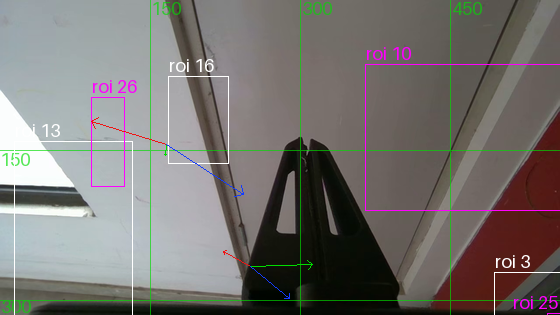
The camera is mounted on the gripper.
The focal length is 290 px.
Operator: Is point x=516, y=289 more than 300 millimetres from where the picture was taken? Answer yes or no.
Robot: Yes.
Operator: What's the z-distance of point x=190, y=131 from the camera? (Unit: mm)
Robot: 611 millimetres.
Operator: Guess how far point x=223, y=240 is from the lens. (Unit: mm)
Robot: 874 millimetres.
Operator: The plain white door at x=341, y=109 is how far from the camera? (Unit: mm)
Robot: 582 millimetres.
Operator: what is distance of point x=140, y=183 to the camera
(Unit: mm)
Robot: 738 millimetres.
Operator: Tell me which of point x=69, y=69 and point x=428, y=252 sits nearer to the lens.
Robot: Point x=69, y=69.
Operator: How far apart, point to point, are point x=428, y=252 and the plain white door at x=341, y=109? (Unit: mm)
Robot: 527 millimetres.
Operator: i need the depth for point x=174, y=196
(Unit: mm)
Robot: 757 millimetres.
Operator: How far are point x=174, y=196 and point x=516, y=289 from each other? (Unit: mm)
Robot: 807 millimetres.
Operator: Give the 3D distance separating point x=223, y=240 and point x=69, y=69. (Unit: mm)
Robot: 586 millimetres.
